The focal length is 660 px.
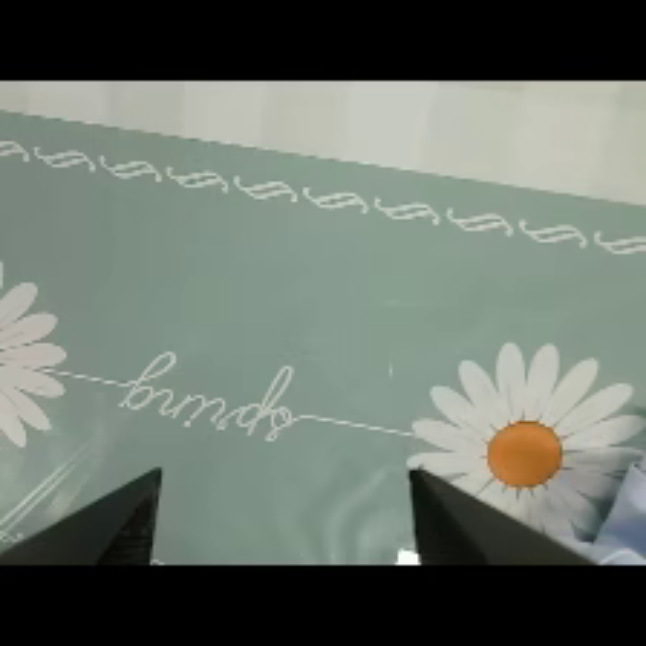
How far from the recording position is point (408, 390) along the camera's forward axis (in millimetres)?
352

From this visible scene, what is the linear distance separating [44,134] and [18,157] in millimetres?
19

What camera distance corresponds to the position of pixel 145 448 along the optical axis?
14.79 inches

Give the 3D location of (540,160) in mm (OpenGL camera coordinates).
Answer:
(124, 95, -315)

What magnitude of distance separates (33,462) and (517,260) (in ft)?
0.947

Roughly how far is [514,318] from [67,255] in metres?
0.235

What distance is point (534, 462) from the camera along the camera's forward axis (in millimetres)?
353

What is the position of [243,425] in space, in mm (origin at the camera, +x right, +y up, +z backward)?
(-20, -36, -366)

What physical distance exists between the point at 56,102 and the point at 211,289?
121 millimetres

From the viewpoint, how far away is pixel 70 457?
38.2 cm

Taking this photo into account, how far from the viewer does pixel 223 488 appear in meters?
0.376

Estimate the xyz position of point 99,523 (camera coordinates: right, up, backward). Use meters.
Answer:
(-0.041, -0.037, -0.151)

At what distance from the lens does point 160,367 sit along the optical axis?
364mm

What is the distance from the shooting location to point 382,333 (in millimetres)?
346

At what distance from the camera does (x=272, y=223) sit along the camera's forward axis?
337mm

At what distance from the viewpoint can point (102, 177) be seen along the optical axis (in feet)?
1.115

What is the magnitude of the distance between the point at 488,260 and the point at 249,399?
5.66 inches

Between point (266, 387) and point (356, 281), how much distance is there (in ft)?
0.246
